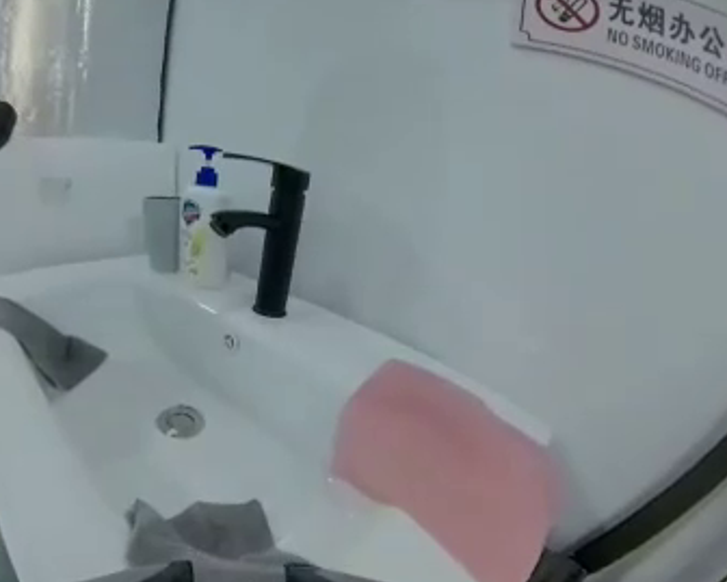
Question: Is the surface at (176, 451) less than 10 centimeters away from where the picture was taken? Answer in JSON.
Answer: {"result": false}

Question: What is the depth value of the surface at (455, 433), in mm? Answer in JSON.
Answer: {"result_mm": 270}

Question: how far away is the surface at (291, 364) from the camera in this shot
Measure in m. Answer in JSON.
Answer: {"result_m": 0.346}

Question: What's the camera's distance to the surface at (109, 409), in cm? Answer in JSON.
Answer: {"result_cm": 30.1}

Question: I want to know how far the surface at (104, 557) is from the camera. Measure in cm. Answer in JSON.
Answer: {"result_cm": 7.8}

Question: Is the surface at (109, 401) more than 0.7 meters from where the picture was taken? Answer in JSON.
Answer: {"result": false}

